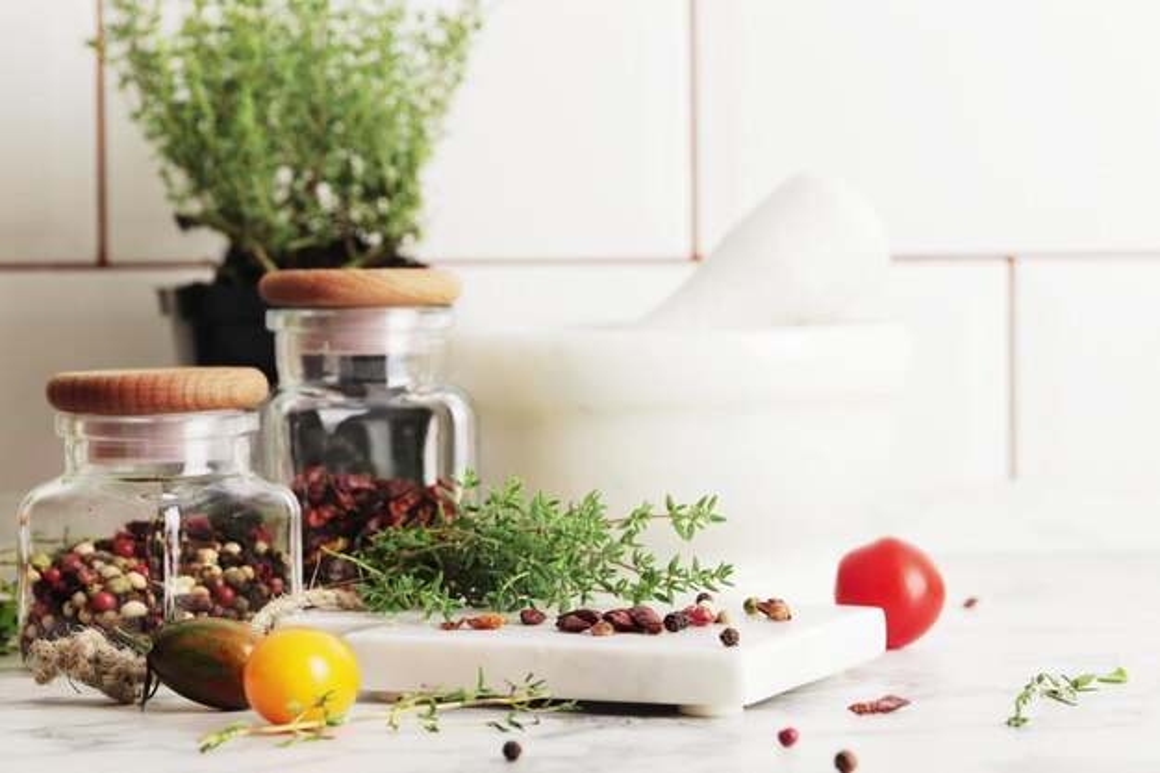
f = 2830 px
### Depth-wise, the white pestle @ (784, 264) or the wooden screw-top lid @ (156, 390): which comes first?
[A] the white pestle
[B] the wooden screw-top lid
B

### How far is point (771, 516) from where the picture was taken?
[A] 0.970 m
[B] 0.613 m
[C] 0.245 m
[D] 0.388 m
A

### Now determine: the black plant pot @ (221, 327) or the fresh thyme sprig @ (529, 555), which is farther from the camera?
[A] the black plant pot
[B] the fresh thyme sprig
A

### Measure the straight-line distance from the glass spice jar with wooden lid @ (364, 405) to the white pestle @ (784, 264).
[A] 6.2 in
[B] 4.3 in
A

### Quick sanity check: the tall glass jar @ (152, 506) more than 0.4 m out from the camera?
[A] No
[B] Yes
B

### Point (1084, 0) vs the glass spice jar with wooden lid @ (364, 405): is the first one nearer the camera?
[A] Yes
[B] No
B

